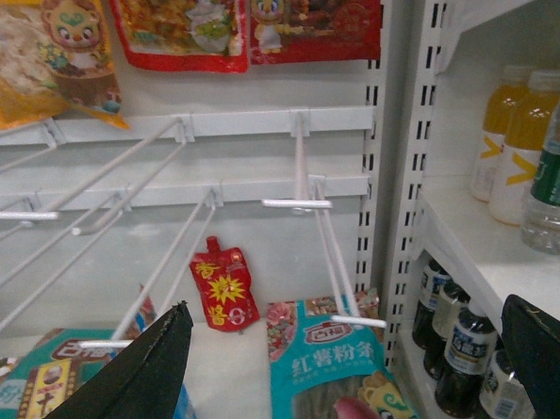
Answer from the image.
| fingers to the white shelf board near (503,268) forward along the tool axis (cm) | 26 |
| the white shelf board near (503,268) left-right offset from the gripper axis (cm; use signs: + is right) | 20 |
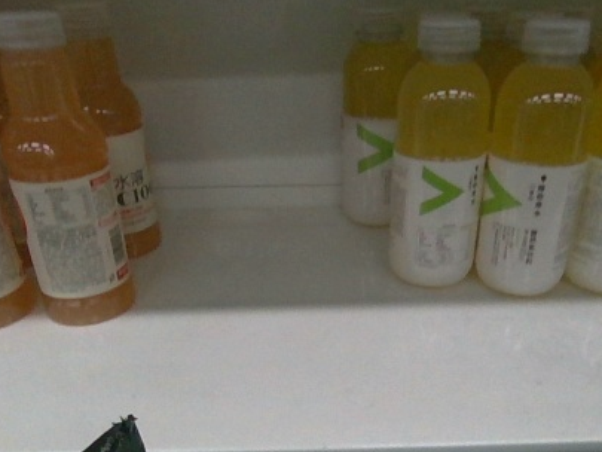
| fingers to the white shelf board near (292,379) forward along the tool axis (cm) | 24 |
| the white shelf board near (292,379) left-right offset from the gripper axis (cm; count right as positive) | -3 |
